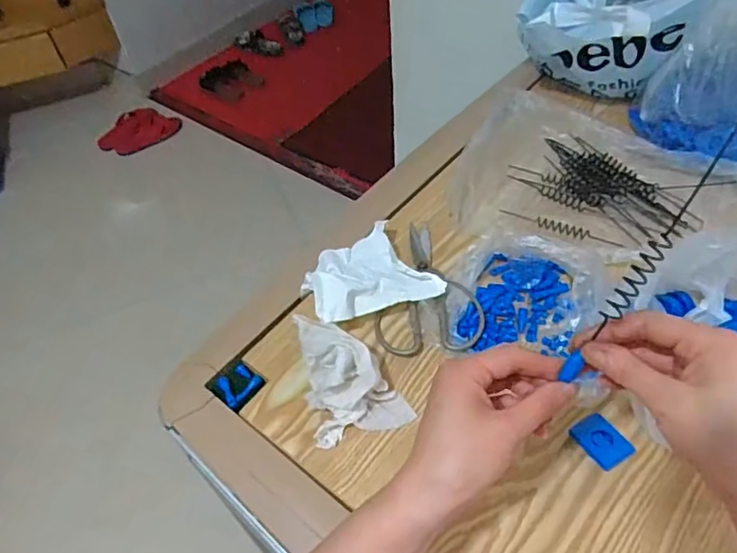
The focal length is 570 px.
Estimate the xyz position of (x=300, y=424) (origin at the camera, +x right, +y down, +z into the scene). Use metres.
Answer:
(-0.064, 0.139, 0.533)

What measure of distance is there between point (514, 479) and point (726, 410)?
233mm

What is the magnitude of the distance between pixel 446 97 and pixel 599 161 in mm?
761

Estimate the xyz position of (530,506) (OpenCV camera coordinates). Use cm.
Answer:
(13.3, 18.9, 47.0)

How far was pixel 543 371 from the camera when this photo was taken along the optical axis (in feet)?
1.152

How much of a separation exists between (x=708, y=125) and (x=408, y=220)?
0.367 metres

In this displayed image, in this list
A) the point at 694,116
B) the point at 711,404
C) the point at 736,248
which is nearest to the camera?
the point at 711,404

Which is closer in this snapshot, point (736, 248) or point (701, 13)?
point (736, 248)

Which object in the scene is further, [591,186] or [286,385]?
[591,186]

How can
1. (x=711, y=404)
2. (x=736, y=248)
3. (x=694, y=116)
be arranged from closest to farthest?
1. (x=711, y=404)
2. (x=736, y=248)
3. (x=694, y=116)

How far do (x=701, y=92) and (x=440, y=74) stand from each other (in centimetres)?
84.4

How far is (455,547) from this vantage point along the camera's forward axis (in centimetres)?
45.4

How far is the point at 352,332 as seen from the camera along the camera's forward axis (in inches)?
23.20

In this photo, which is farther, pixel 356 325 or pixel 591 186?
pixel 591 186

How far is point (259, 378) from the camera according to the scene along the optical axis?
581mm

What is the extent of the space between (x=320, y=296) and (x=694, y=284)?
0.361 metres

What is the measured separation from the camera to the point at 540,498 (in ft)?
1.552

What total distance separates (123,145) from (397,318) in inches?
93.31

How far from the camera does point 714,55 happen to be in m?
0.620

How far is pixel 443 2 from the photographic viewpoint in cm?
134.8

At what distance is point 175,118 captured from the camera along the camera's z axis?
2.589 metres

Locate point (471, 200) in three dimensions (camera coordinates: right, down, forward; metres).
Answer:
(0.127, -0.094, 0.705)

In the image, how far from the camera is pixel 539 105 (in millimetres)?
780
